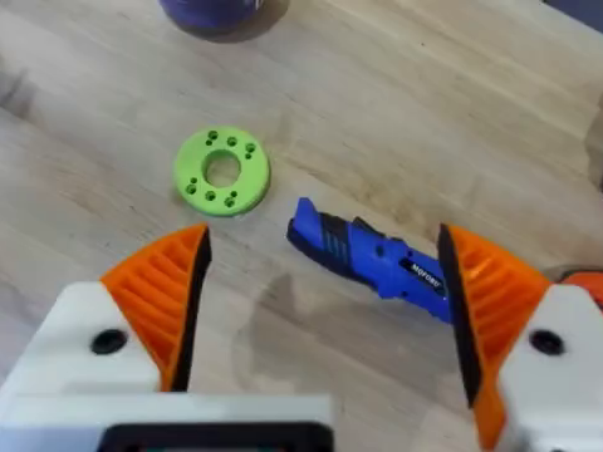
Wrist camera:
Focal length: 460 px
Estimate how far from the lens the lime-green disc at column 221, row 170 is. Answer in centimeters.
45.7 centimeters
